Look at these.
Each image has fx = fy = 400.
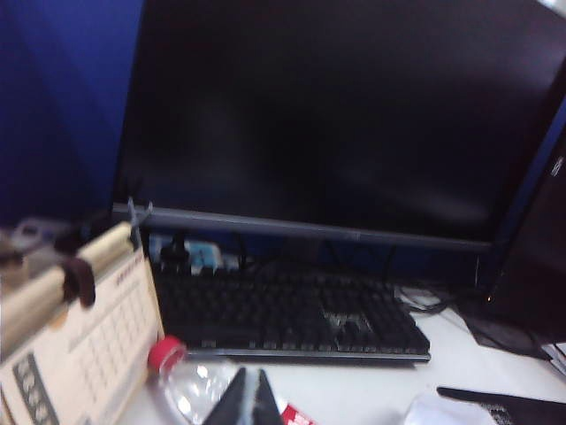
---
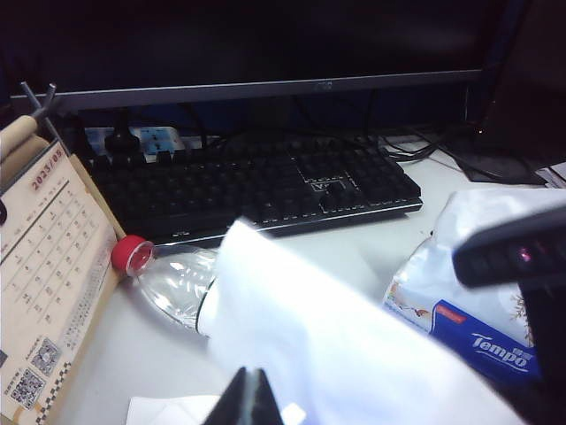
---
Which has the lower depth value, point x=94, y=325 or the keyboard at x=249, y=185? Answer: point x=94, y=325
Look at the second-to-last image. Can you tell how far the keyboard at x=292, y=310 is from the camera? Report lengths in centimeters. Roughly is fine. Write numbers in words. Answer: fifty-two centimetres
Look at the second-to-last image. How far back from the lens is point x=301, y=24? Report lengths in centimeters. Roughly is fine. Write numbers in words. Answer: forty centimetres
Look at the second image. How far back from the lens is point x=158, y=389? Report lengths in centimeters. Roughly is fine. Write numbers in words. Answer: thirty centimetres
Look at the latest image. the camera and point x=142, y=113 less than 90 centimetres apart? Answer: yes
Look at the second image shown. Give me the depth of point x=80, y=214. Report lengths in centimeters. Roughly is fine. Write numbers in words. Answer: thirty-one centimetres
